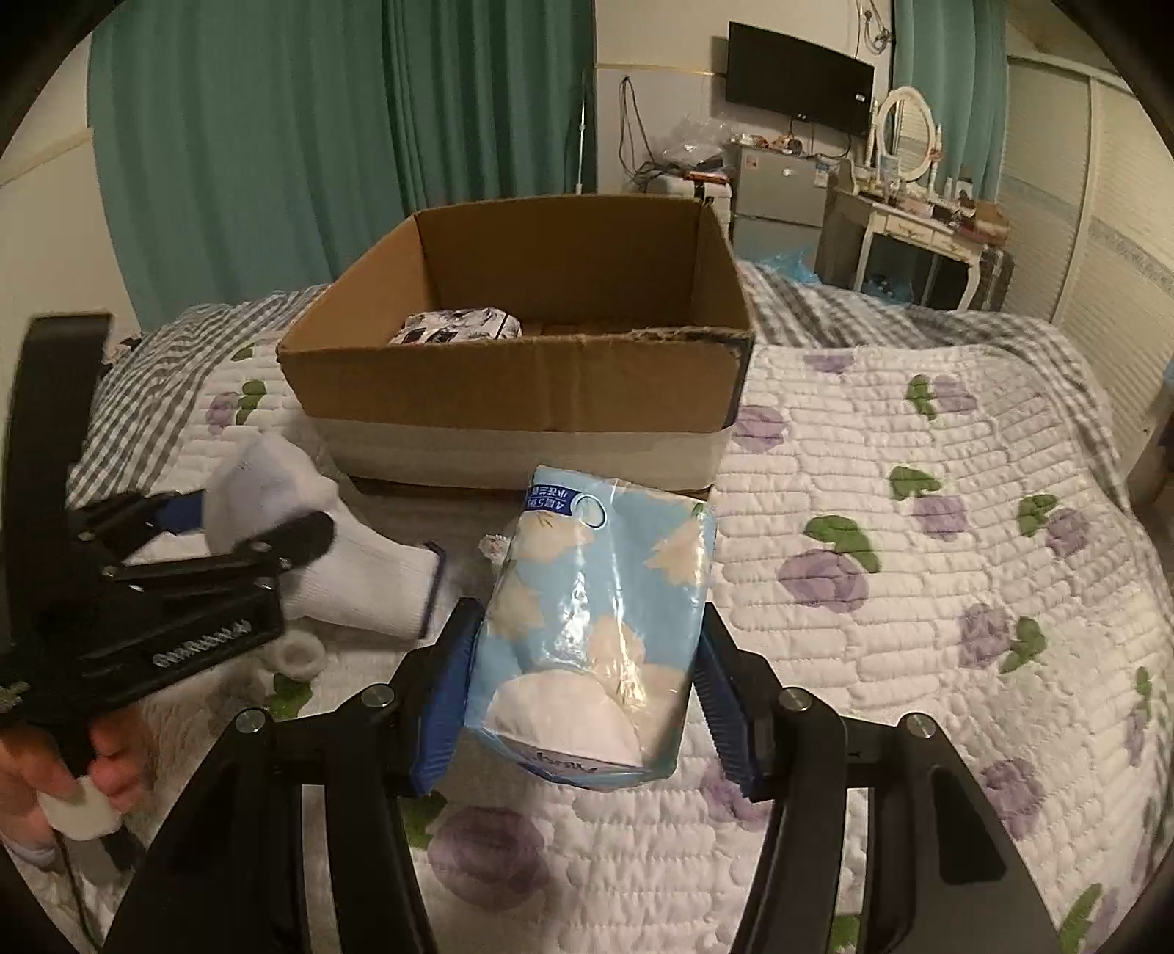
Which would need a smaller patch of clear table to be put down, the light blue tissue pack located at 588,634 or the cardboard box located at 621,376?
the light blue tissue pack
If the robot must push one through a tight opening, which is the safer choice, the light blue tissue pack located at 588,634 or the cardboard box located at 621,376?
the light blue tissue pack
